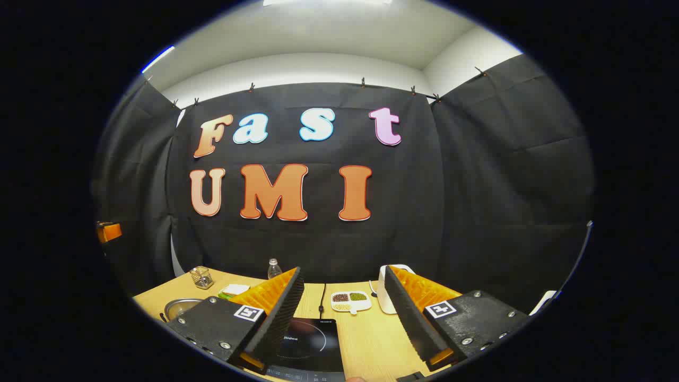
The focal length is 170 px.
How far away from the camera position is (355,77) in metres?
0.796

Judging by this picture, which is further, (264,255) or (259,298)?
(264,255)

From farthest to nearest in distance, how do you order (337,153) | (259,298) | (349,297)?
(337,153), (349,297), (259,298)

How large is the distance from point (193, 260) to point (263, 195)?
27.77 inches

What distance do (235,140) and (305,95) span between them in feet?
1.546

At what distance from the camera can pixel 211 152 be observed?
2.476ft

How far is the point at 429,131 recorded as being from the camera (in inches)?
30.39

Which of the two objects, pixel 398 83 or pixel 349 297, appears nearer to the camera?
pixel 349 297

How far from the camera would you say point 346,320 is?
1.554ft

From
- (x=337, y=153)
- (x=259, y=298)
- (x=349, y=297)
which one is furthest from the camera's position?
(x=337, y=153)

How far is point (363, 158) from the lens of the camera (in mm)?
774

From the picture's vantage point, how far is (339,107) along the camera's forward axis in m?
0.766

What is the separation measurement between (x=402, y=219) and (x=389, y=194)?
0.485 ft

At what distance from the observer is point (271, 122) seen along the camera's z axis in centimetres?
76.2

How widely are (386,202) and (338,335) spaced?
0.648m

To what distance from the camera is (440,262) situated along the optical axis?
78.2 cm

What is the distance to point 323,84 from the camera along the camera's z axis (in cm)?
76.5

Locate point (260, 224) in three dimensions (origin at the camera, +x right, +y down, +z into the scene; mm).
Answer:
(-367, 93, 780)

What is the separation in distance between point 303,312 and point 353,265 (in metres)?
0.352

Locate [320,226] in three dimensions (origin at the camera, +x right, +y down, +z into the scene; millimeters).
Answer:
(-76, 95, 780)

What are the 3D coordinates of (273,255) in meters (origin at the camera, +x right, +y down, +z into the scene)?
(-0.308, 0.266, 0.786)

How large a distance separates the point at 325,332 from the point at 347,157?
2.582ft

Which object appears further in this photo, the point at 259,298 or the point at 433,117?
the point at 433,117
